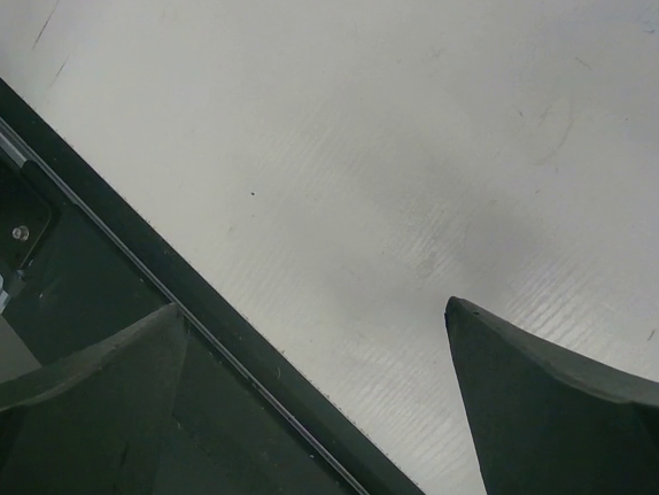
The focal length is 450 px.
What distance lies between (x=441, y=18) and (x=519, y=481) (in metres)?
0.280

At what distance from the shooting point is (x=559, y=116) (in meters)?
0.270

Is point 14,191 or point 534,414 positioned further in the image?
point 14,191

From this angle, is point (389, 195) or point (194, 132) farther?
point (194, 132)

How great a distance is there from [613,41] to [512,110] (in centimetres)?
6.4

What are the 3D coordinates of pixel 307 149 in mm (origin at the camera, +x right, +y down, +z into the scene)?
(-16, -69, 317)

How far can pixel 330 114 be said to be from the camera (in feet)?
1.026

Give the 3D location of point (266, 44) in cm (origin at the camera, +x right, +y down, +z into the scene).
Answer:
(-4.6, -14.9, 32.9)

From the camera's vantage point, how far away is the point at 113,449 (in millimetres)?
95

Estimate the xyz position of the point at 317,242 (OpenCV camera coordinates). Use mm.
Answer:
(-9, -3, 313)

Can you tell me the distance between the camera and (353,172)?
30.7cm

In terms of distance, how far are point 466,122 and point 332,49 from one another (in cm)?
10.7

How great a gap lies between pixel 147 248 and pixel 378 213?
192 millimetres

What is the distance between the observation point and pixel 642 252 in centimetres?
25.5

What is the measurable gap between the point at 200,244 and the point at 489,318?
0.263m

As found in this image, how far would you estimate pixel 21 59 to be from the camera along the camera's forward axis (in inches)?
15.85

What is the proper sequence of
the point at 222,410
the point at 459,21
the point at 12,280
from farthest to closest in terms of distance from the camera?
the point at 12,280 → the point at 222,410 → the point at 459,21

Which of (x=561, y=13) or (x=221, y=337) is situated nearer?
(x=561, y=13)

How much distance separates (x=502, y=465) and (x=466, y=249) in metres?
0.190

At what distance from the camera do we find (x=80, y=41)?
0.382m

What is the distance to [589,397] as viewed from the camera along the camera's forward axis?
7.2 centimetres

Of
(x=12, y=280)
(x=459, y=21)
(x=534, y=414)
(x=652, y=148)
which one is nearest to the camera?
(x=534, y=414)

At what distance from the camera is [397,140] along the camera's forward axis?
0.298m
